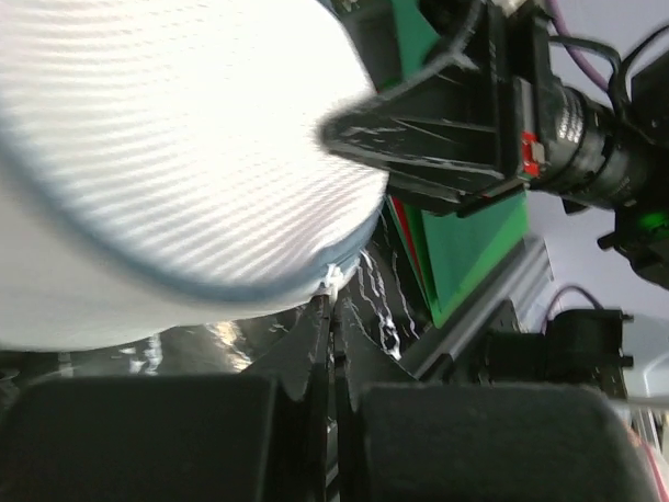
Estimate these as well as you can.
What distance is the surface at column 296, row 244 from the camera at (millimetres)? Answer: 146 mm.
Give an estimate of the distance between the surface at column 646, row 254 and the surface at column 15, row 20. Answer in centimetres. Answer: 30.7 cm.
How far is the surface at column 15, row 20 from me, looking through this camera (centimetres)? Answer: 10.0 cm.
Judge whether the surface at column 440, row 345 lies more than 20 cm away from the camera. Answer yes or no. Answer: Yes.
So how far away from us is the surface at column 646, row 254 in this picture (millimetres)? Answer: 251 mm.
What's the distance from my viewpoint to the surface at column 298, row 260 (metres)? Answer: 0.145 m.
